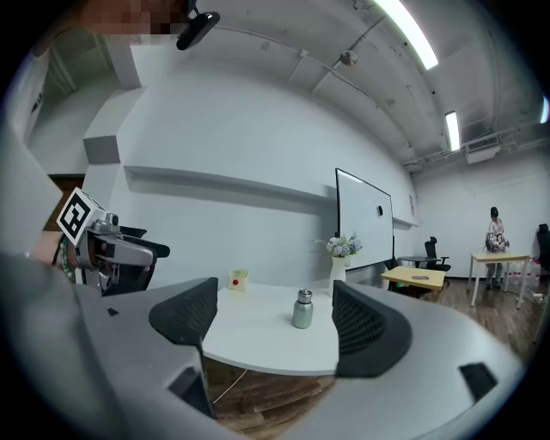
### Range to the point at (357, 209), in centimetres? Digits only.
117.0

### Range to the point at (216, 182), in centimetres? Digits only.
99.7

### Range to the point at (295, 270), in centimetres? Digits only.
118.1

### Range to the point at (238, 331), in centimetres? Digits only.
36.0

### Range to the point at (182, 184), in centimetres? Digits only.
89.2

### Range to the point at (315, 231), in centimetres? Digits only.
132.2

